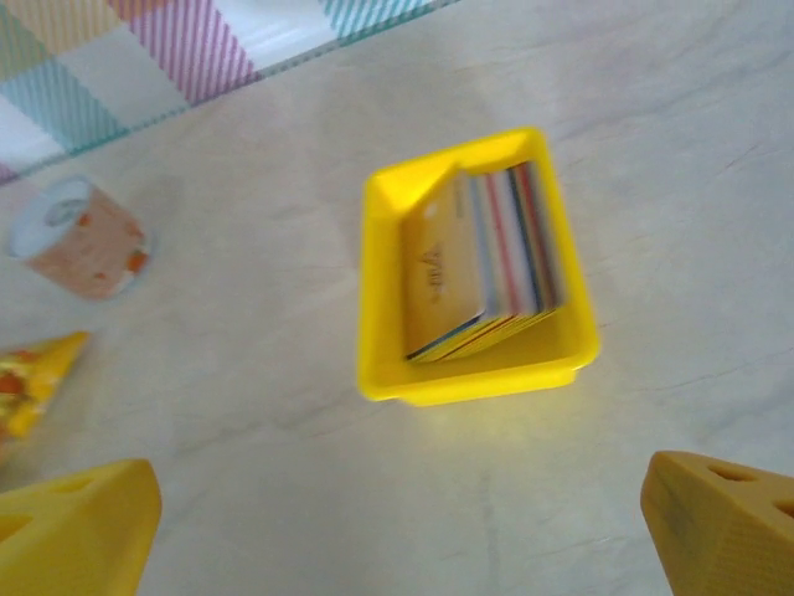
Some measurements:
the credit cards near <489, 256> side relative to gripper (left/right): Right.
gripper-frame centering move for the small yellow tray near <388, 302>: Left by 3 millimetres, down by 33 millimetres.
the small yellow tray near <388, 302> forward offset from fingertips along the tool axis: 143 millimetres.
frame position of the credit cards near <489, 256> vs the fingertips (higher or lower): Higher.
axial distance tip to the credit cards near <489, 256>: 133 millimetres.
